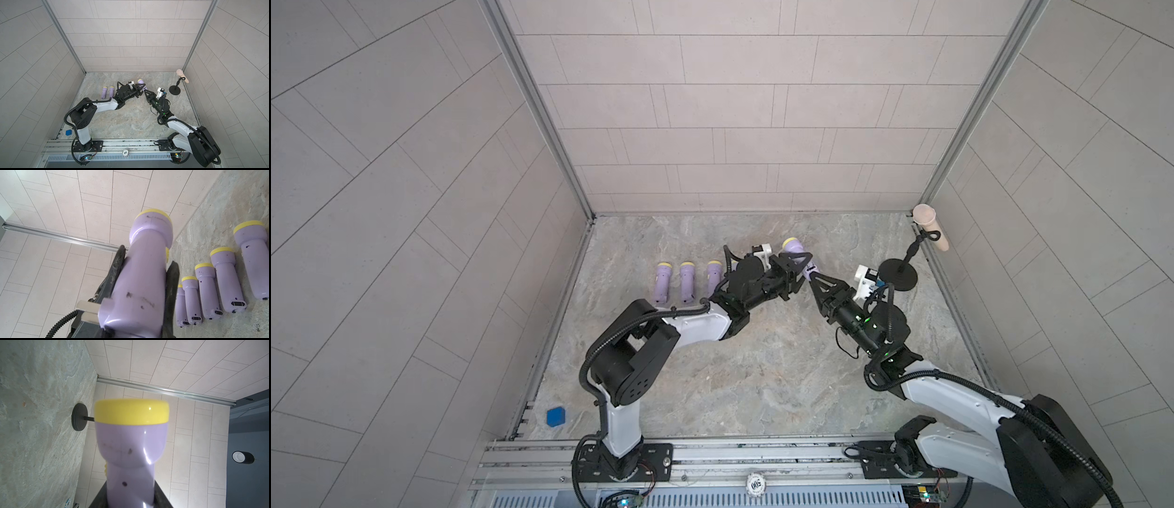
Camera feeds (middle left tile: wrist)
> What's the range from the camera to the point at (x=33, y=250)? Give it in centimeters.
I'd estimate 82.6 centimeters.
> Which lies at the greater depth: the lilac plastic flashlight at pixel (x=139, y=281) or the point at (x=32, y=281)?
The point at (x=32, y=281) is the more distant one.
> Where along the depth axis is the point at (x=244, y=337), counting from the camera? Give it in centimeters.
Around 29.7 centimeters.
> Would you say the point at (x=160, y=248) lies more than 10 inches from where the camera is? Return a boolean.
False
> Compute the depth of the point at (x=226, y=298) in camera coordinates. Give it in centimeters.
The camera is 30.8 centimeters from the point at (x=226, y=298).
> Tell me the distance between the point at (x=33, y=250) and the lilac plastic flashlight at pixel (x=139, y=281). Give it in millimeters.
Somewhere around 902 millimeters.
